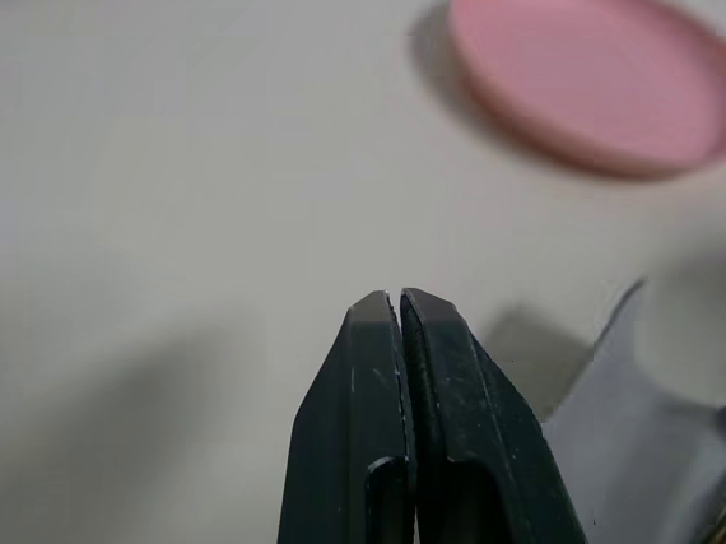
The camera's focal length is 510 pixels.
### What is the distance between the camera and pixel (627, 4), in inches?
13.9 in.

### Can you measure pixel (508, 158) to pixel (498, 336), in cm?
10.7 cm.

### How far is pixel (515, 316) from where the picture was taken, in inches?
8.0 in.

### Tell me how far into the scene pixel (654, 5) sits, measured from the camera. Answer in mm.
345 mm.

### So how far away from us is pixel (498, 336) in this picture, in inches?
7.7 in.

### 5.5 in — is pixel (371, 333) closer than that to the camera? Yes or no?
Yes.

